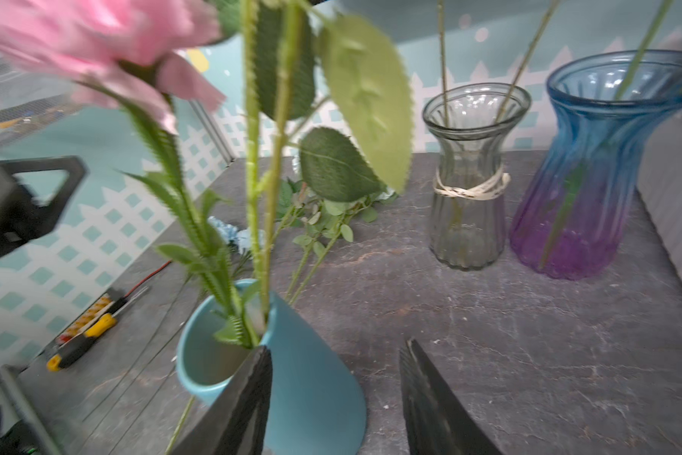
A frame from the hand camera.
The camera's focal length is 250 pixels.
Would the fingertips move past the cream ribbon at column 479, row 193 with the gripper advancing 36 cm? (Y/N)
Y

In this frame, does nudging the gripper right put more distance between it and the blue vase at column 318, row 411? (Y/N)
Y

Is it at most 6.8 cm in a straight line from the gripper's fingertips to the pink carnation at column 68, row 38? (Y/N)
N

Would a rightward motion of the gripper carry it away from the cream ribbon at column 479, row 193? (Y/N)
N

